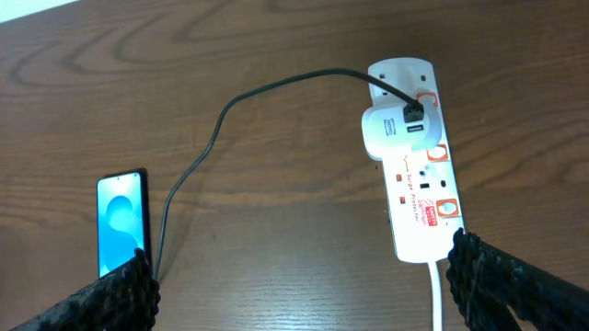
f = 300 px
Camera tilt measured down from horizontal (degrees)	75
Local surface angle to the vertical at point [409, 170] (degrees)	88
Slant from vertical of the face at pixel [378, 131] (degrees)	81
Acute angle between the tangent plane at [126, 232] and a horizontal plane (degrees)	2
